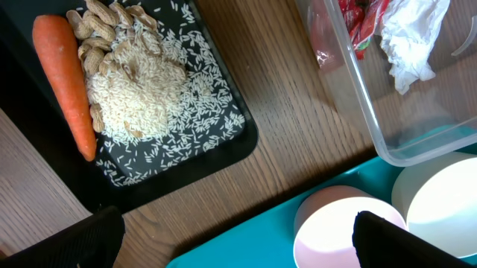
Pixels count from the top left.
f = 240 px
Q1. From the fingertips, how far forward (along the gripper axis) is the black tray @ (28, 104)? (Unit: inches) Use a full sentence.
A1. In the pointing direction, the distance still to close between the jaws and the black tray @ (28, 104) is 5.6 in.

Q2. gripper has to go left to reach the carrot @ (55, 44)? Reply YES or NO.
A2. YES.

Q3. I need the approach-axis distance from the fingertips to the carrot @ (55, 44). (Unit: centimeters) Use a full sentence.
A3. The forward offset of the carrot @ (55, 44) from the gripper's fingertips along the approach axis is 14.0 cm.

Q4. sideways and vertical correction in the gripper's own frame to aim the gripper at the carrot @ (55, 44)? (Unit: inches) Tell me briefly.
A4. Move 6.0 in to the left and 2.1 in up.

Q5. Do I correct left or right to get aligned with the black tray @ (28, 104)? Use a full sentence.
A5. Relative to the gripper, the black tray @ (28, 104) is on the left.

